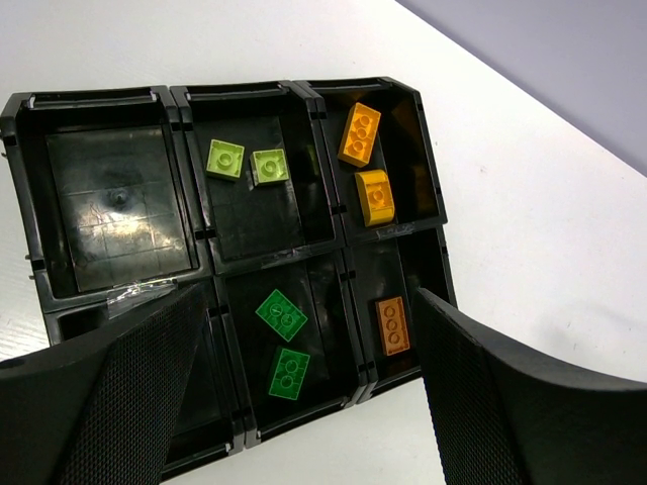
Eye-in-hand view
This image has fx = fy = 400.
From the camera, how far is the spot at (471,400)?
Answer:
90 mm.
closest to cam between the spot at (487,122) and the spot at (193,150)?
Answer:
The spot at (193,150).
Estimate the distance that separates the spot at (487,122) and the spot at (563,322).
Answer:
318 mm.
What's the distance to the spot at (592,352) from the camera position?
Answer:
610 mm.
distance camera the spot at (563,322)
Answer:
588 mm.
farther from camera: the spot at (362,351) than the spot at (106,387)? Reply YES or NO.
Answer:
YES.
